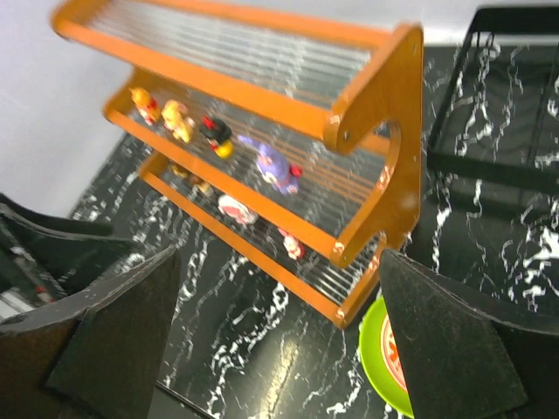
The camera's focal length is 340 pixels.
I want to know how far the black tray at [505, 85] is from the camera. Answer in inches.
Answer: 21.0 in
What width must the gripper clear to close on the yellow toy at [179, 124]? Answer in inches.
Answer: 1.3 in
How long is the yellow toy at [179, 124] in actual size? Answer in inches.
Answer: 2.1 in
